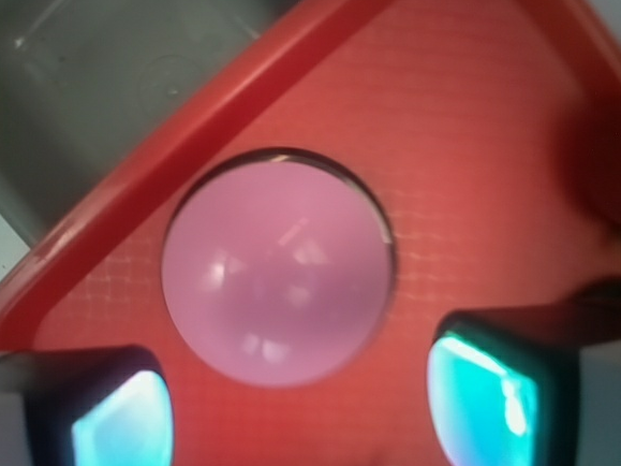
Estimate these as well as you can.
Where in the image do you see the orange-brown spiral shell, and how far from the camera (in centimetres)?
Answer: I can't find the orange-brown spiral shell in this picture.
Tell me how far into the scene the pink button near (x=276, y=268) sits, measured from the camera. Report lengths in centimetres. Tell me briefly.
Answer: 10.3 centimeters from the camera.
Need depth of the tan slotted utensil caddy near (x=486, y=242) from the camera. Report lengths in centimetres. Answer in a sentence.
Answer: This photo doesn't show any tan slotted utensil caddy.
